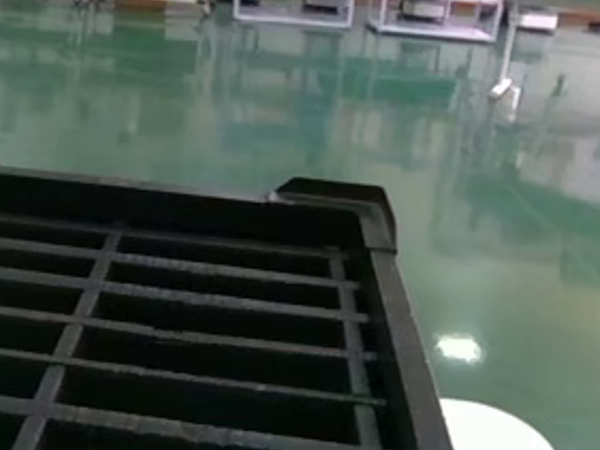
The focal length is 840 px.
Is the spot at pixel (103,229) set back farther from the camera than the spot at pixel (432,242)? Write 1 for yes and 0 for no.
0
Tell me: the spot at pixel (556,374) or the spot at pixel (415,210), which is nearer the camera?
The spot at pixel (556,374)
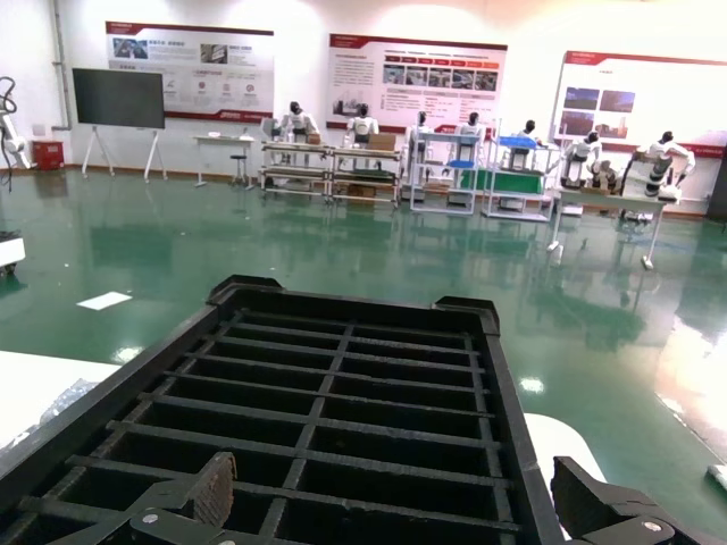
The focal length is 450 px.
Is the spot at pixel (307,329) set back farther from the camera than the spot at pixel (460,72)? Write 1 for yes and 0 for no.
0
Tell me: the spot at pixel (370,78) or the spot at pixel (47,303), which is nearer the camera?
The spot at pixel (47,303)
